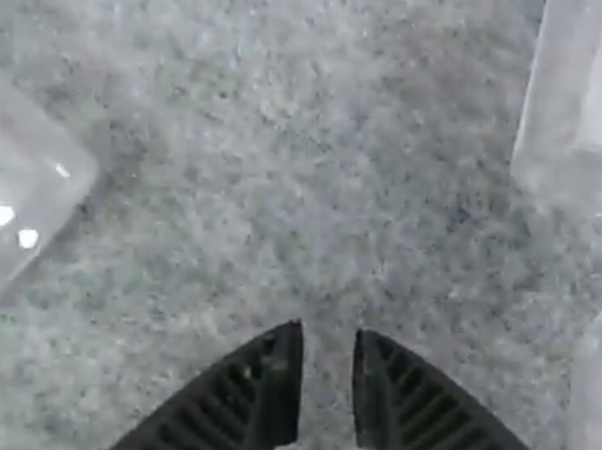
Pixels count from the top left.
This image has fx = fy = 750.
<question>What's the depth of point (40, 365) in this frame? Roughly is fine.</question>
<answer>Close to 14 cm.</answer>
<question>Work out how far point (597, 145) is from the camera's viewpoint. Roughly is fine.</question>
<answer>Around 17 cm.</answer>
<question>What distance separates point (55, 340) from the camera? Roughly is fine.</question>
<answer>The depth is 14 cm.</answer>
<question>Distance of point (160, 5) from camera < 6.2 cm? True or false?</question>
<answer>False.</answer>
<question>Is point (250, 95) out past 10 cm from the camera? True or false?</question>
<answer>True.</answer>
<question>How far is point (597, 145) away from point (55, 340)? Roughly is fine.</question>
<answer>About 12 cm, straight-line.</answer>
